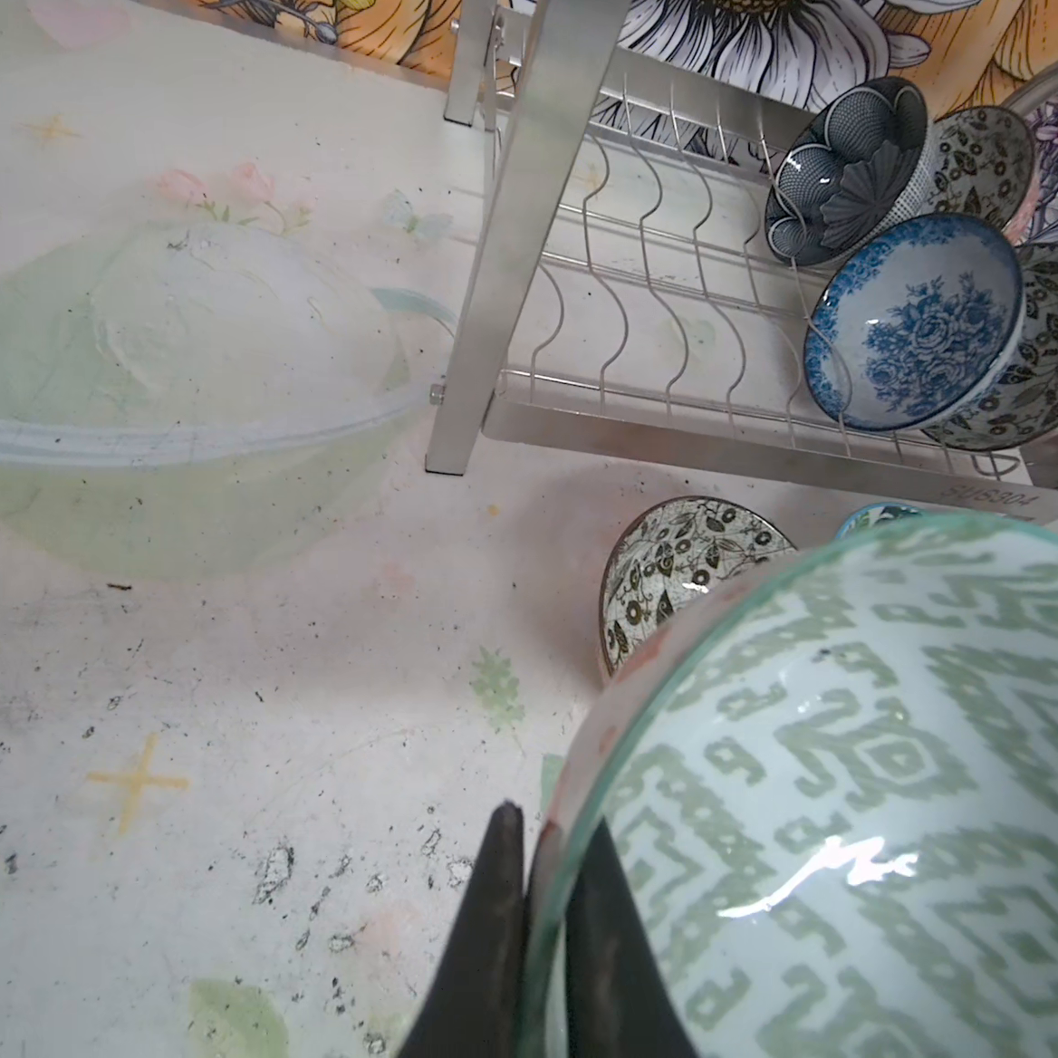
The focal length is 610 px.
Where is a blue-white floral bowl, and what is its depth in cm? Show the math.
Position in the image: (917, 320)
Edge pixels: (857, 253), (970, 394)
Size in pixels = sqrt((970 - 857)^2 + (394 - 253)^2) = 181 px
Real size ≈ 10.3 cm
Distance = focal length * real size / size in pixels = 610 * 10.3 / 181 = 34.7 cm
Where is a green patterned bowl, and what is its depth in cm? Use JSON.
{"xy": [899, 769], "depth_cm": 12.5}
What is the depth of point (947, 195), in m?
0.451
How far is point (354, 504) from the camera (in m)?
0.295
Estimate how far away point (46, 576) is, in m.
0.245
